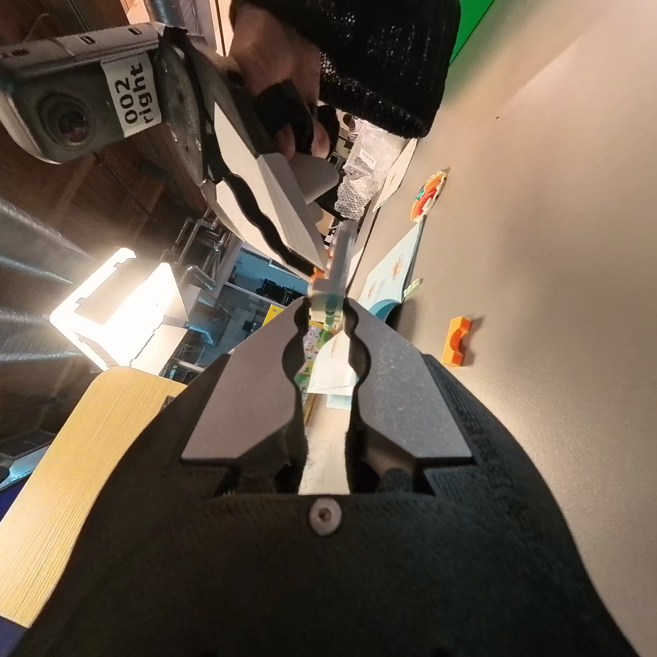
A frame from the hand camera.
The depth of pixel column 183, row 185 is 4.173 metres.
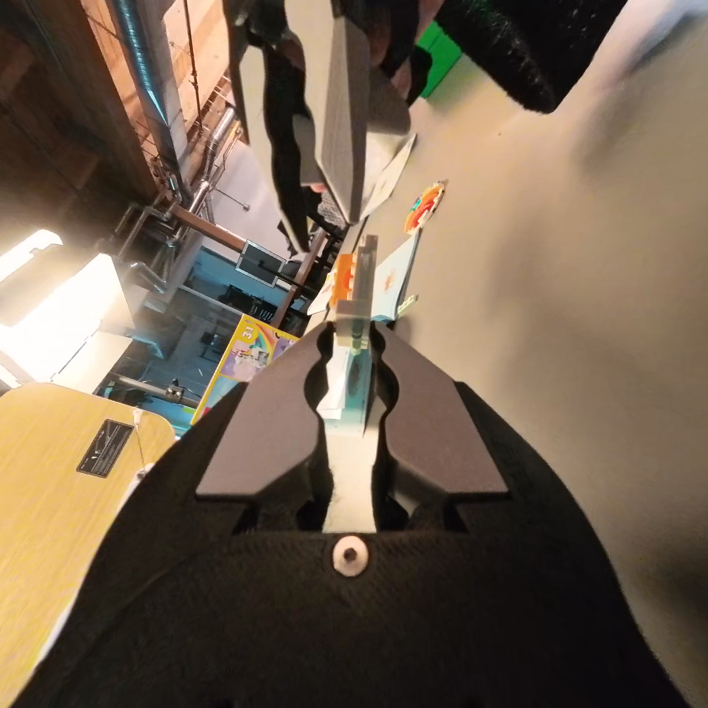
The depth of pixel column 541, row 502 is 0.062 metres.
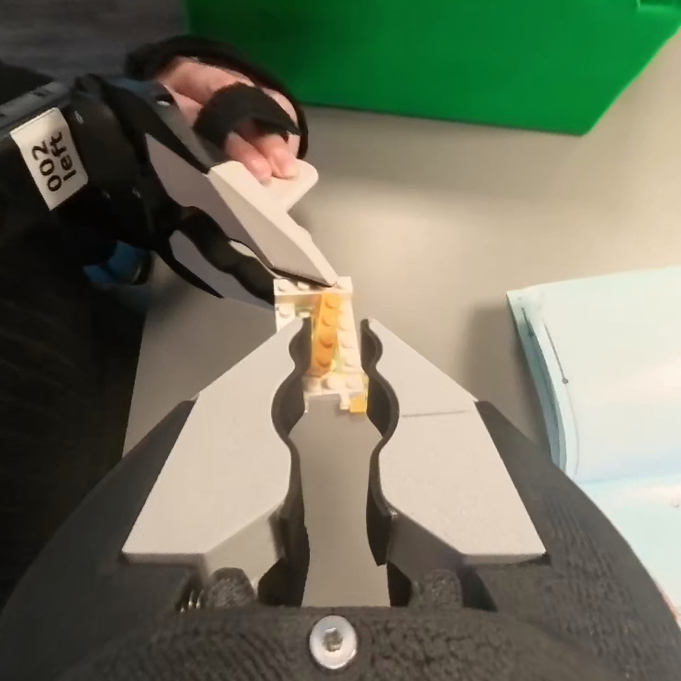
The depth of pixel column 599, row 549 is 0.063 metres.
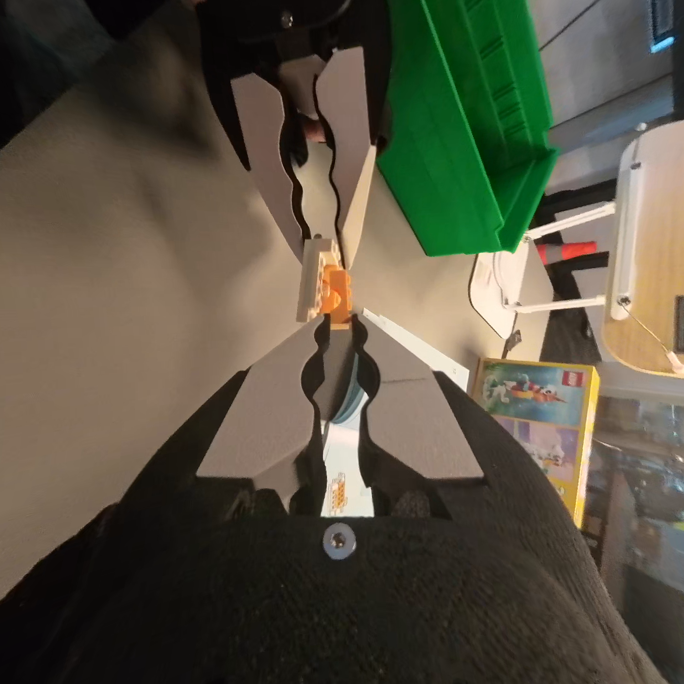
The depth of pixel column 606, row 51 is 1.778 metres.
